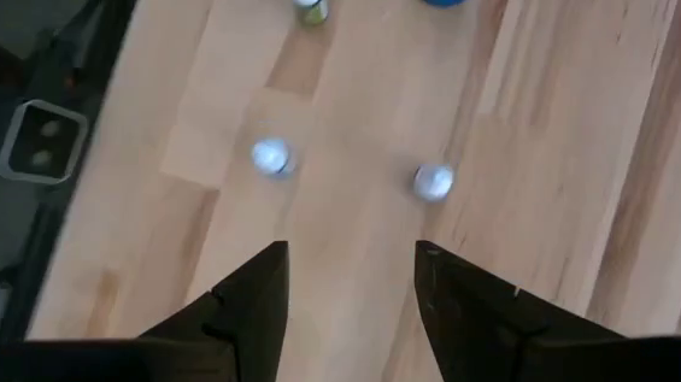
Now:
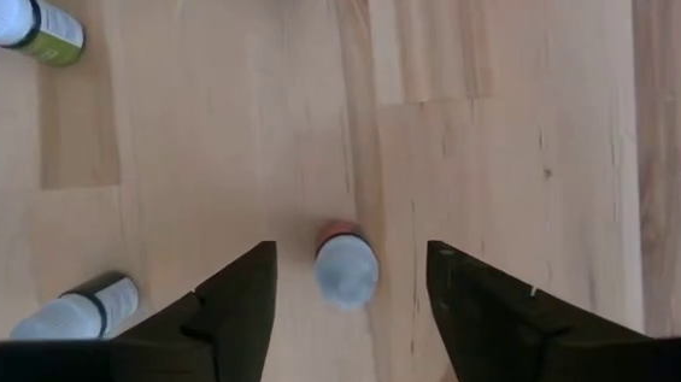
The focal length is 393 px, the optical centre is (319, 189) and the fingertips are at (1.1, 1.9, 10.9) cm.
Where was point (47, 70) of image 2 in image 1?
[299, 25]
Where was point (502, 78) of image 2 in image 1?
[554, 123]
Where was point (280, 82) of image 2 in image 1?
[425, 81]
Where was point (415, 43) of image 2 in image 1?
[510, 85]
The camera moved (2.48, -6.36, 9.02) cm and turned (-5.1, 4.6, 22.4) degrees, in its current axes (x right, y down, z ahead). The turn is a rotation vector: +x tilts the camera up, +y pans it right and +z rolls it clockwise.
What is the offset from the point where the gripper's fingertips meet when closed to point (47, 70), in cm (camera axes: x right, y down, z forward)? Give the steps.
In image 1: (299, 25)
Lens distortion: small
Corrected for the turn = (299, 25) rotated by (5.1, -4.6, -22.4) degrees = (195, 8)
Shift in x = 195 − 47 = 148 px
Pixels from centre = 195 − 319 = -124 px
Depth = (focal length × move right − pixels from centre × move ahead) / shift = (393 × 2.48 − (-124) × 9.02) / 148 = (974.64 − (-1118.48)) / 148 = 2093.12 / 148 = 14.1 cm
Right of the camera ≈ -9.9 cm
Down from the camera ≈ -4.4 cm
From the fingertips = (right, down, depth) − fingertips = (-9.9, -4.4, 14.1) − (1.1, 1.9, 10.9) = (-11.0, -6.3, 3.2) cm
Between the fingers? no
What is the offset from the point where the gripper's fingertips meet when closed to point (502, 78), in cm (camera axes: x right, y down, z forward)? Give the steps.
In image 1: (554, 123)
Lens distortion: small
Corrected for the turn = (554, 123) rotated by (5.1, -4.6, -22.4) degrees = (471, 12)
Shift in y = 12 − 78 = -66 px
Pixels from centre = 12 − 189 = -177 px
Depth = (focal length × move down − pixels from centre × move ahead) / shift = (393 × (-6.36) − (-177) × 9.02) / (-66) = (-2499.48 − (-1596.54)) / (-66) = -902.94 / (-66) = 13.7 cm
Right of the camera = (x − centre x) × depth / focal length = (502 − 319) × 13.7 / 393 = 6.4 cm
Down from the camera = (y − centre y) × depth / focal length = (78 − 189) × 13.7 / 393 = -3.9 cm
From the fingertips = (right, down, depth) − fingertips = (6.4, -3.9, 13.7) − (1.1, 1.9, 10.9) = (5.3, -5.8, 2.8) cm
Between the fingers? no
